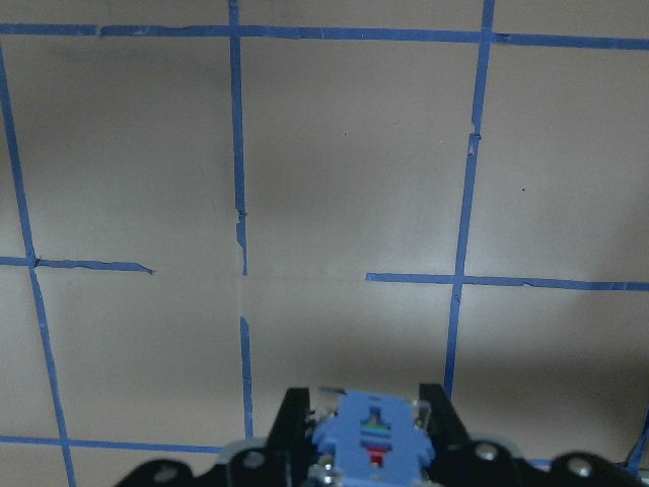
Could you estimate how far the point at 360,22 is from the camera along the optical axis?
0.445m

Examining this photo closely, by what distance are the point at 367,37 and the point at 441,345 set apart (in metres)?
0.341

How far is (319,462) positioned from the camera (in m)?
0.125

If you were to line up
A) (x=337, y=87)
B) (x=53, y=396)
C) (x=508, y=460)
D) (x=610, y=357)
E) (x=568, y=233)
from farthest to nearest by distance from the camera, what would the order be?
1. (x=53, y=396)
2. (x=610, y=357)
3. (x=568, y=233)
4. (x=337, y=87)
5. (x=508, y=460)

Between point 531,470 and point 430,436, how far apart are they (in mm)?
35

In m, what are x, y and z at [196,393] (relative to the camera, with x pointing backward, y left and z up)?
(-0.567, 0.162, -0.185)

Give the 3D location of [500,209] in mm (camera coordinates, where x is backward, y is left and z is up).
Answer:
(-492, -179, 33)

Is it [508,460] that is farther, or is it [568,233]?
[568,233]

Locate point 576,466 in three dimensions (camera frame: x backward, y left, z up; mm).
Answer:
(-103, -55, -50)

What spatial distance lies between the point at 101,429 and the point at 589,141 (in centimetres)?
65.4

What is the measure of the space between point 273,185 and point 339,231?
8.6 centimetres

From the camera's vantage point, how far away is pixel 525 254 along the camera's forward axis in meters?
0.505

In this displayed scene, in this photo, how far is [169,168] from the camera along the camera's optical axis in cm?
49.0

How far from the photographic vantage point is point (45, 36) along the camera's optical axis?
45.6cm

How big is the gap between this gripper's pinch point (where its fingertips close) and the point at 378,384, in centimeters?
41.4

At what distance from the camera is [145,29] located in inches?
17.78

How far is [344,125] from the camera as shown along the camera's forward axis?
472mm

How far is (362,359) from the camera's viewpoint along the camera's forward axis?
1.796ft

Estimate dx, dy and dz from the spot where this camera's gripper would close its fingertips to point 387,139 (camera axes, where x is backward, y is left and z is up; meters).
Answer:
(-0.315, -0.048, 0.163)

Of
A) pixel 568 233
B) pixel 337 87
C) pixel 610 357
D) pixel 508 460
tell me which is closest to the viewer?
pixel 508 460

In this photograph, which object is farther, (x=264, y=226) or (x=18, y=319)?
(x=18, y=319)

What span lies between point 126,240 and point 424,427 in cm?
45.0

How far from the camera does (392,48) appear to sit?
45.0 cm

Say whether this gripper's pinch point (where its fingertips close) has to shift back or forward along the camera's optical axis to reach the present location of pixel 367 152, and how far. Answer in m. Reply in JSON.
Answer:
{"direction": "forward", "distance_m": 0.320}

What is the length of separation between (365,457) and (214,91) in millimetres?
419

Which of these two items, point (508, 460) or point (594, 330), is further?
point (594, 330)

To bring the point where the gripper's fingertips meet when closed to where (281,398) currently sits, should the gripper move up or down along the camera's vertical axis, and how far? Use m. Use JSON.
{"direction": "down", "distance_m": 0.130}
